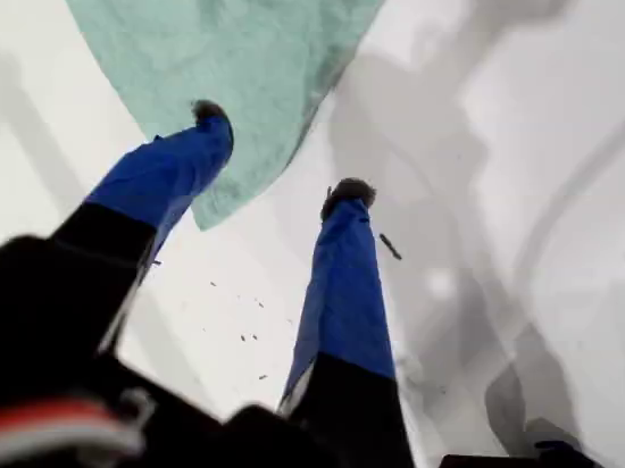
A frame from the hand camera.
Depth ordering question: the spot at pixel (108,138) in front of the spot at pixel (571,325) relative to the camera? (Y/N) N.
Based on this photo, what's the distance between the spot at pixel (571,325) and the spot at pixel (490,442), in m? Approximately 0.073 meters.
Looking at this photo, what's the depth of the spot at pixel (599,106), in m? Approximately 0.209 meters.
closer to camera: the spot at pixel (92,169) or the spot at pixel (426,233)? The spot at pixel (426,233).
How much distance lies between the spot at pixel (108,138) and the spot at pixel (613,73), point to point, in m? Approximately 0.260 meters.
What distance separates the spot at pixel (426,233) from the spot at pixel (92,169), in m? Approximately 0.207 meters.
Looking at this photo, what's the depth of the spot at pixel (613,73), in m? Approximately 0.203 meters.
